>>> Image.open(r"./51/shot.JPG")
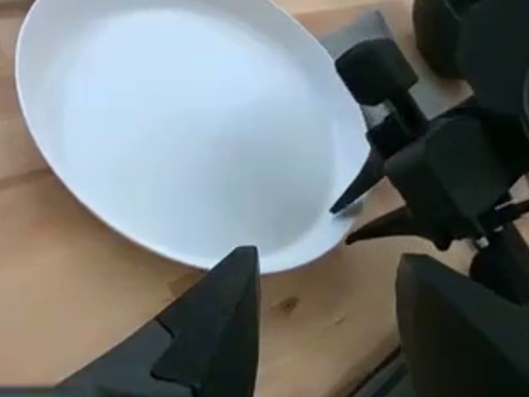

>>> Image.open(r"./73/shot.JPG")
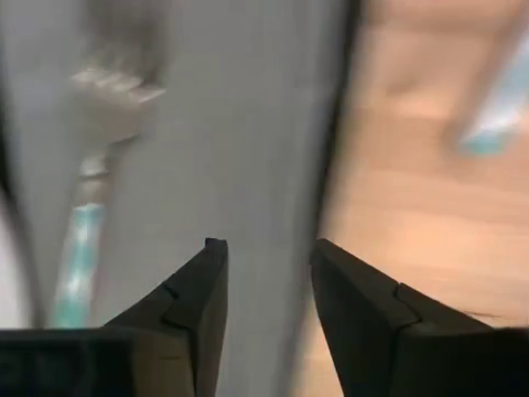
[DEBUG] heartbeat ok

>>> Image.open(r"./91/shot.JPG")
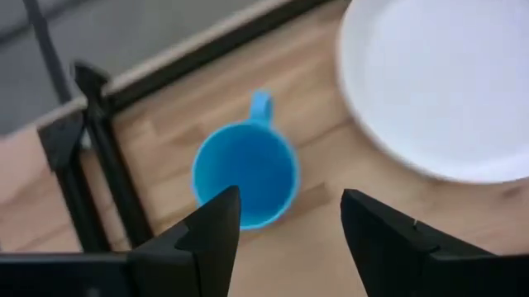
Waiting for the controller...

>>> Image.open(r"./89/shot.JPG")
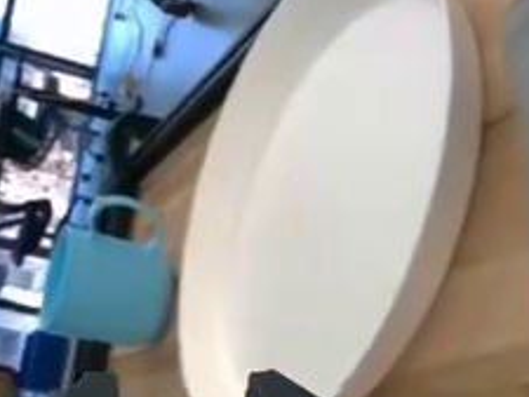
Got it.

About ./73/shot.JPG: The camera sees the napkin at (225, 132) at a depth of 148 mm.
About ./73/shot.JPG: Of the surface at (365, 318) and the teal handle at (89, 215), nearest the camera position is the surface at (365, 318).
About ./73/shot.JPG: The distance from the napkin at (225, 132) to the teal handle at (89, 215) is 71 mm.
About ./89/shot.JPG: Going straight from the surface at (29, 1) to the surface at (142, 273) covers 4184 mm.
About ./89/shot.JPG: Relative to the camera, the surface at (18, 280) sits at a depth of 4053 mm.
